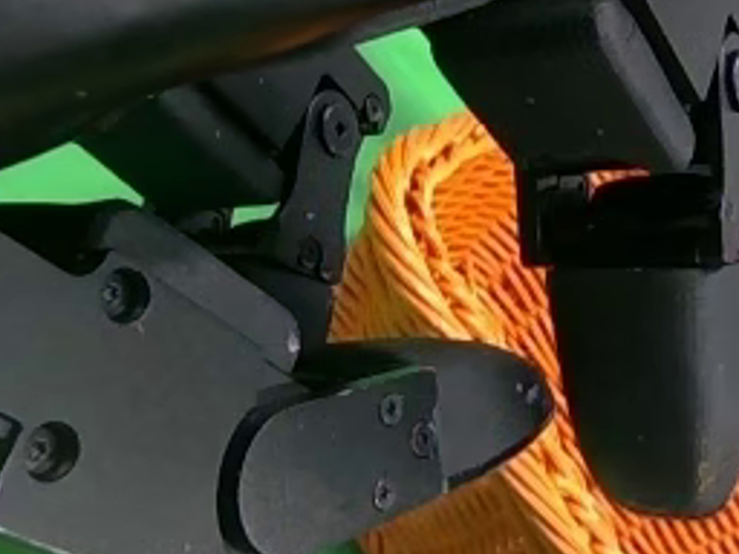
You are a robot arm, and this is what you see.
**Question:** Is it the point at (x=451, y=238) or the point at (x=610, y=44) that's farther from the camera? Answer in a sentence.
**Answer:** Between the point at (x=451, y=238) and the point at (x=610, y=44), the object deeper in the scene is the point at (x=451, y=238).

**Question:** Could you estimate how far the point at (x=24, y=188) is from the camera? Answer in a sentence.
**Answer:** The point at (x=24, y=188) lies at roughly 12.9 inches from the camera.

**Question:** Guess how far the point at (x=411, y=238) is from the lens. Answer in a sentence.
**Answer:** The distance between the lens and the point at (x=411, y=238) is 11.6 inches.

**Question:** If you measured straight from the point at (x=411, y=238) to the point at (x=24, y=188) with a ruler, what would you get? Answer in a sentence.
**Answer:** distance from the point at (x=411, y=238) to the point at (x=24, y=188) is roughly 4.3 inches

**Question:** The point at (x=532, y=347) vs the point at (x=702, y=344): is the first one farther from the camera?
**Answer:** yes

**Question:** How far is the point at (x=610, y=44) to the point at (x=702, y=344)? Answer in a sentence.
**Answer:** From the point at (x=610, y=44) to the point at (x=702, y=344) it is 1.6 inches.

